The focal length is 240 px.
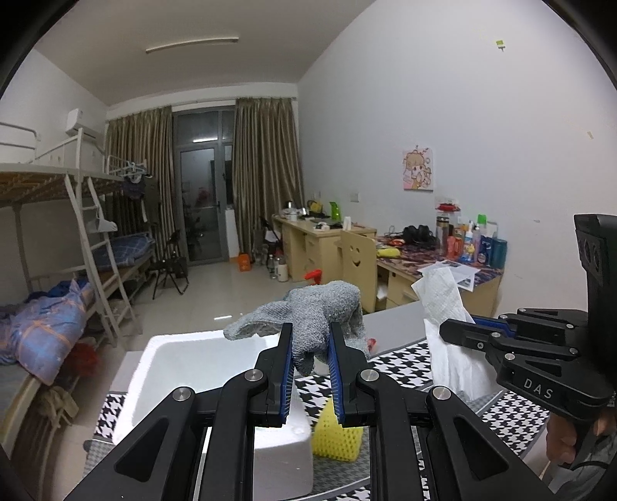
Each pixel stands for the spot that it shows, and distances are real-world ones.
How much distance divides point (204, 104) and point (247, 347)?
4.16m

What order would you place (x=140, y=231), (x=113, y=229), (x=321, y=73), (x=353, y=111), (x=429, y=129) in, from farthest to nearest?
(x=140, y=231)
(x=321, y=73)
(x=353, y=111)
(x=113, y=229)
(x=429, y=129)

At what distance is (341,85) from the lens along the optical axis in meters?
2.07

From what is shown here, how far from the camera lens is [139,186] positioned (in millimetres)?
2165

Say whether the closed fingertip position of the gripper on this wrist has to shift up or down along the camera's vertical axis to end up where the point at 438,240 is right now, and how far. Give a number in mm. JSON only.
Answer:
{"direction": "up", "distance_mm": 193}

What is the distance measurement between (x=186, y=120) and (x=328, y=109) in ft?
7.77

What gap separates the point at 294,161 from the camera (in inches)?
141.84

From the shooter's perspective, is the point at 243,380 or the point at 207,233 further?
the point at 207,233

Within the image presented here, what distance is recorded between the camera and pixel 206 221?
3.59 metres

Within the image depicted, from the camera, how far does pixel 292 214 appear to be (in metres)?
2.90

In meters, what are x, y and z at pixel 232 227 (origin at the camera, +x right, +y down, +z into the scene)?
(-1.274, -0.672, 3.694)

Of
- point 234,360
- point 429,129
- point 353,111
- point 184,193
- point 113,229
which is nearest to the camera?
point 234,360

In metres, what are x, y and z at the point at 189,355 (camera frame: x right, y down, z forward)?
(-0.157, 0.112, 0.263)

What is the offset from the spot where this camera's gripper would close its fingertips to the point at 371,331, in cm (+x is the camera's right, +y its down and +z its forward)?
(14.7, 11.8, 42.2)

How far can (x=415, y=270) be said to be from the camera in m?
0.96

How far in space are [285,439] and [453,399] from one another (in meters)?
0.13

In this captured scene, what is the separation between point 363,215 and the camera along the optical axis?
2.24 m

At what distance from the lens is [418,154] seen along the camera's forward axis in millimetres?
1405

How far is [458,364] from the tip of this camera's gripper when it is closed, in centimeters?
11.5

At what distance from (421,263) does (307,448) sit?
1.05m

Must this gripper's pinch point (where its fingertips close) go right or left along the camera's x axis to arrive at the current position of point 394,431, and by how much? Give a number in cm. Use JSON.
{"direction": "right", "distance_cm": 2.4}

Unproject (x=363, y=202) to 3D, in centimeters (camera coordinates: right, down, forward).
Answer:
(50.6, -63.6, 221.4)

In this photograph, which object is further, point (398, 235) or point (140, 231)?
point (140, 231)

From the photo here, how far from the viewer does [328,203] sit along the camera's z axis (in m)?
2.93

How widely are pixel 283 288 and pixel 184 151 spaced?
2.77 meters

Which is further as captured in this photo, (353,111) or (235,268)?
(235,268)

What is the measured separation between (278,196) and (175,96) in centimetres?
258.4
